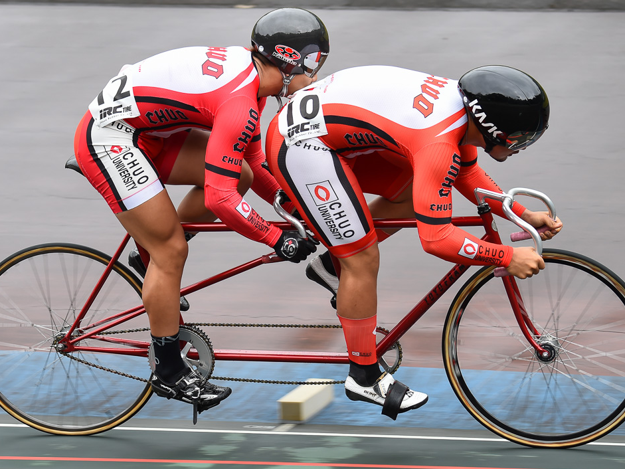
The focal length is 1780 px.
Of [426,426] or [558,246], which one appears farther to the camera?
[558,246]

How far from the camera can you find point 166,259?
7853mm

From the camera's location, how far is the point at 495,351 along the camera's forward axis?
8.45 meters

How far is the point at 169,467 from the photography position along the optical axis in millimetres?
8124

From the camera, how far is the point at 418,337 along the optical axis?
10.9 metres

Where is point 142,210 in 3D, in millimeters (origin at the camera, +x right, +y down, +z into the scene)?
(-736, -105, 7694)

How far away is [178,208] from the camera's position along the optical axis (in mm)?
8334

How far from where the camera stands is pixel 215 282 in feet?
27.4

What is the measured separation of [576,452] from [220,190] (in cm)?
217

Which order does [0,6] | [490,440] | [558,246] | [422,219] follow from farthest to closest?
[0,6] → [558,246] → [490,440] → [422,219]

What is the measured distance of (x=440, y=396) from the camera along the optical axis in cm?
943

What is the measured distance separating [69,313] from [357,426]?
1.54 m

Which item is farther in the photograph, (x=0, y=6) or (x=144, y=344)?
(x=0, y=6)

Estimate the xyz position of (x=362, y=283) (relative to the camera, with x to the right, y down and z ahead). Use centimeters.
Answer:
(22, 21, 768)

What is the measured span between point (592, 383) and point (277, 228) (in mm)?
1687

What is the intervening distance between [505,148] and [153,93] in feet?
4.87

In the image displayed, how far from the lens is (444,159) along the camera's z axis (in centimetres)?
698

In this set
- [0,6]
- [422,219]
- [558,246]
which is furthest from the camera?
[0,6]

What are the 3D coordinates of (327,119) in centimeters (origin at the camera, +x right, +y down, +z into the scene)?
(6, -47, 730)

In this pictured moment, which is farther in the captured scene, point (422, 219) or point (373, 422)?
point (373, 422)

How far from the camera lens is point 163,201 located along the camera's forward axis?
25.4ft

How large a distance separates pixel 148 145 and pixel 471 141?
1490mm

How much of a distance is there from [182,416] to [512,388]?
71.3 inches
